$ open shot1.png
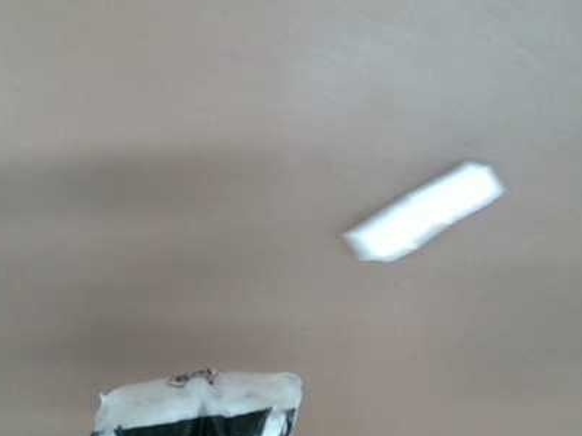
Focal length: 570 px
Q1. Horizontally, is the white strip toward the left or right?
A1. right

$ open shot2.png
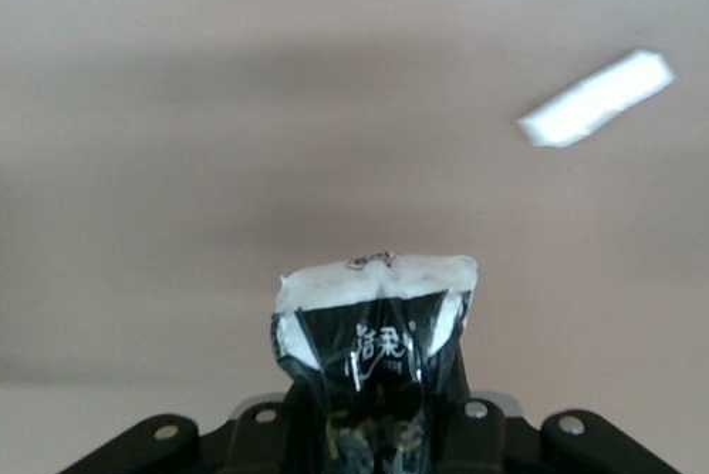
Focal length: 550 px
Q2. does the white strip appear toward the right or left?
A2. right

